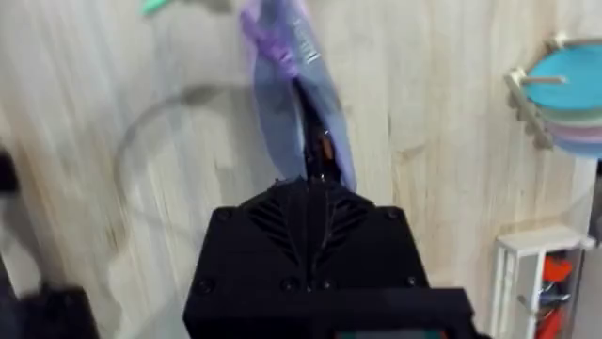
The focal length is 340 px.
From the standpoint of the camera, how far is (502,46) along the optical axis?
42.4 centimetres

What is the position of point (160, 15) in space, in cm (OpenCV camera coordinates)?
(-14.5, -15.0, 34.4)

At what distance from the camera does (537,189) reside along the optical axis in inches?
19.16

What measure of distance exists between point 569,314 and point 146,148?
2.032 feet

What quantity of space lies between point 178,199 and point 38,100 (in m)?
0.167

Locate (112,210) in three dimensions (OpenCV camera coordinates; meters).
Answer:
(-0.214, 0.051, 0.381)

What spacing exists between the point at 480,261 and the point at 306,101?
1.228 ft

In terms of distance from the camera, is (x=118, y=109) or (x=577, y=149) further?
(x=577, y=149)

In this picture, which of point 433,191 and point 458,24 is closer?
point 458,24

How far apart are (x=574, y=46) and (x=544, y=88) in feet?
0.237

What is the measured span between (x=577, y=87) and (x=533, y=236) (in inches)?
8.62

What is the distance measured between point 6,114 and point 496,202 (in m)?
0.587

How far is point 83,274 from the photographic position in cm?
39.3

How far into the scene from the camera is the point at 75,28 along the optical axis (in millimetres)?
333

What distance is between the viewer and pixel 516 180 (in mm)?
476

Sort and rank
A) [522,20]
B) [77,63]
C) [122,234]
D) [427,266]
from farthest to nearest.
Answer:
1. [427,266]
2. [522,20]
3. [122,234]
4. [77,63]

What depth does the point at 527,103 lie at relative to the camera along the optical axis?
43.3 cm

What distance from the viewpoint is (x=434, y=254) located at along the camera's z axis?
0.480 meters

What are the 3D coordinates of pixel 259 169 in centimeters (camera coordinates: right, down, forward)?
(-5.4, 0.5, 40.1)

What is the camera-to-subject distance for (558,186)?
1.617ft

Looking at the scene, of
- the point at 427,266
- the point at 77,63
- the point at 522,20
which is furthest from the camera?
the point at 427,266

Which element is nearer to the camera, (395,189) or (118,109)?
(118,109)

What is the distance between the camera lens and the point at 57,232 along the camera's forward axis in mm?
376
